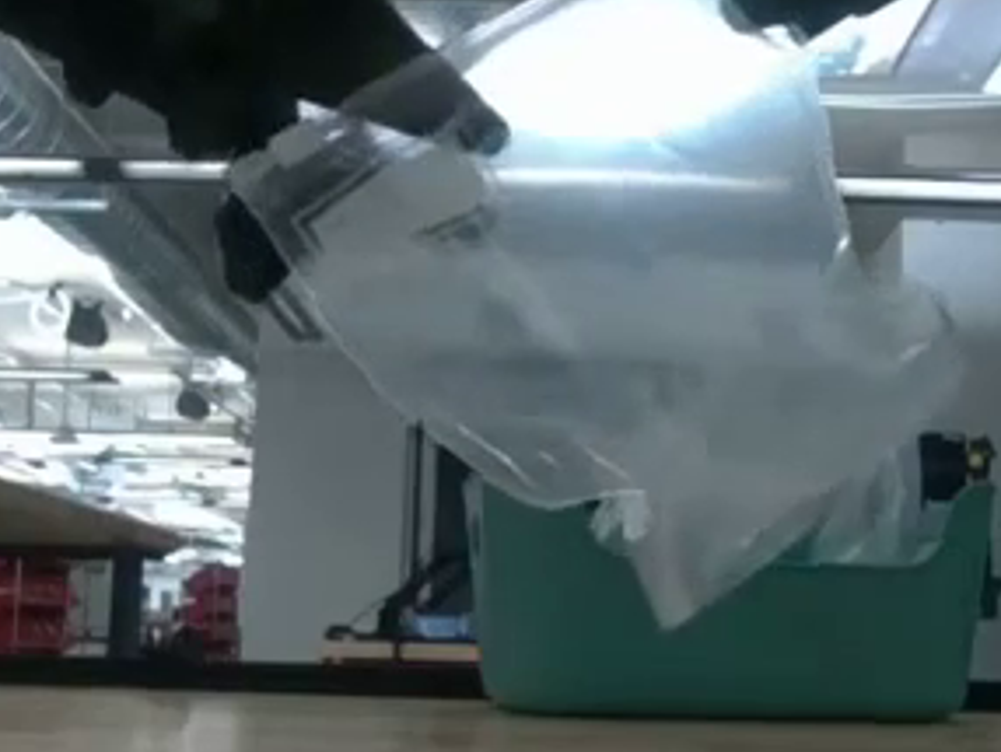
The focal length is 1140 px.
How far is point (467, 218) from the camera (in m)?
0.38
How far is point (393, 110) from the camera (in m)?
0.34
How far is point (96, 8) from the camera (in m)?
0.35
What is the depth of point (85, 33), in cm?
35.8
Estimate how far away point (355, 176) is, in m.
0.39
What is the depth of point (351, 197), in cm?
38.1
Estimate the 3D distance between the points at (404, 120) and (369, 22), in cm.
3.3
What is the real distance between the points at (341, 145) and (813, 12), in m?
0.16
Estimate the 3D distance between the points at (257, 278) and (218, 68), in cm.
7.4
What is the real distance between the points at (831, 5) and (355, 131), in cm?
16.5
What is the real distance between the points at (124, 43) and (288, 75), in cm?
6.4
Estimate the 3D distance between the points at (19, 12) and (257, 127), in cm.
7.9
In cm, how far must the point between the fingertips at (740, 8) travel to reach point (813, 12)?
2.8
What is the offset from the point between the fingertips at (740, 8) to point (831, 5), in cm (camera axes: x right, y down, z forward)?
3.1, -0.4, 0.7
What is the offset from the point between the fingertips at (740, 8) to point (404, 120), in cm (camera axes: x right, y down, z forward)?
-10.5, 4.6, -2.7
